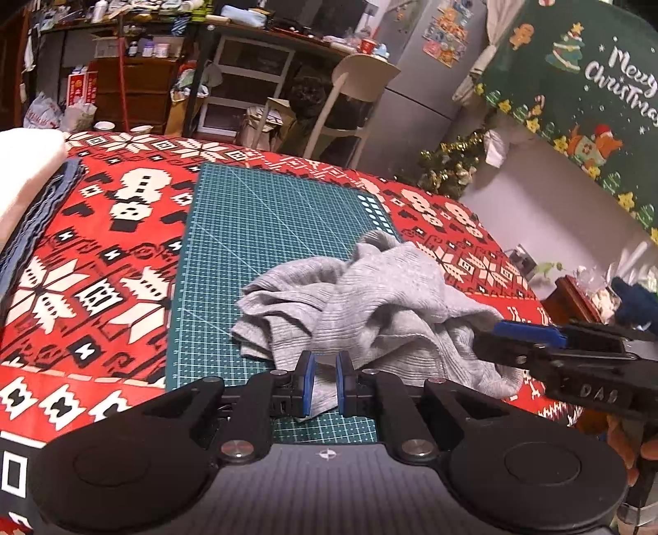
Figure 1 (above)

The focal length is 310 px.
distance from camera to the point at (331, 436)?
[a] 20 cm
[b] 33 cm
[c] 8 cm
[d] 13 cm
a
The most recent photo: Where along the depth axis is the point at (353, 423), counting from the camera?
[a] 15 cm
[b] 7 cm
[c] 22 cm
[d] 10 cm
c
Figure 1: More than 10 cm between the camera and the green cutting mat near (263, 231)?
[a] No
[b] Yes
b
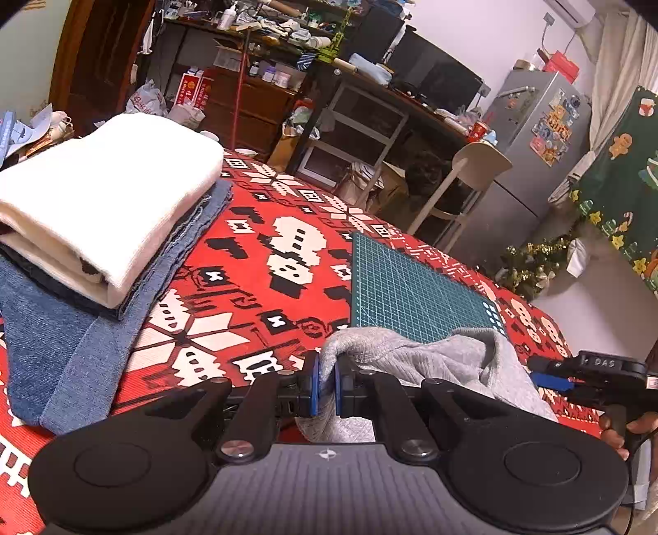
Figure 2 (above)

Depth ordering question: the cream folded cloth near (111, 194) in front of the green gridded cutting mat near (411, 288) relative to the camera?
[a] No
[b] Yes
b
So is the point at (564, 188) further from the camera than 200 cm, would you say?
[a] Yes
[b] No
b
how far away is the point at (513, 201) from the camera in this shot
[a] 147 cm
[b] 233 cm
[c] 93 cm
a
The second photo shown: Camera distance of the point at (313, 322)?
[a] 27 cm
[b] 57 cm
a
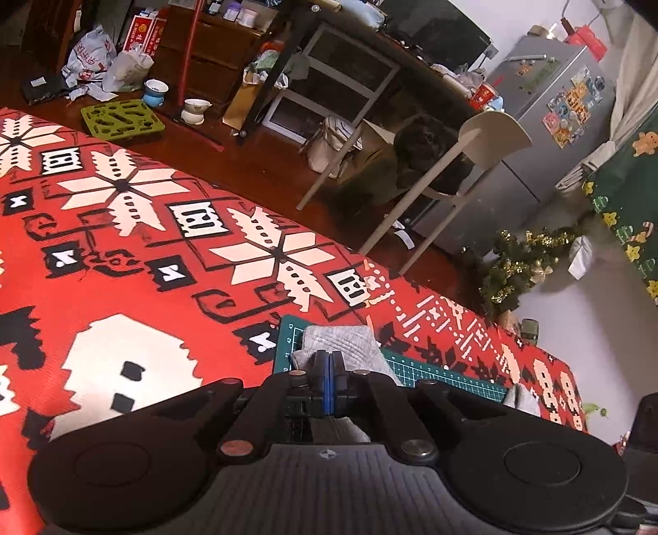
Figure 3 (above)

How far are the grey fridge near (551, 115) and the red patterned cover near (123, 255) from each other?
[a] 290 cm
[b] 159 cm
b
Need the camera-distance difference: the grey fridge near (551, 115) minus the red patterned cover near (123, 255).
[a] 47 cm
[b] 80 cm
b
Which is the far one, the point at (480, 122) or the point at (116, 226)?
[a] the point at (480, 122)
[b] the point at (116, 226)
a
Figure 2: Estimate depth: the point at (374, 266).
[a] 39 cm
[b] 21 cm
a
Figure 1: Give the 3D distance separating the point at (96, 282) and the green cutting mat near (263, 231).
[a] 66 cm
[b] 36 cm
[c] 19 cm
c
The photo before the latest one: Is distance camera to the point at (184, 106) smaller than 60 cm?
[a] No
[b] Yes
a
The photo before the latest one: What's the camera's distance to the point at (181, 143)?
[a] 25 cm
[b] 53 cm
a
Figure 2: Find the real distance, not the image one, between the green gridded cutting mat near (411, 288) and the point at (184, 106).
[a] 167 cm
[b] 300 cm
a
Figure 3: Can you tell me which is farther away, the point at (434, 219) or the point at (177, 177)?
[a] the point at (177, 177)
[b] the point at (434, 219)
b
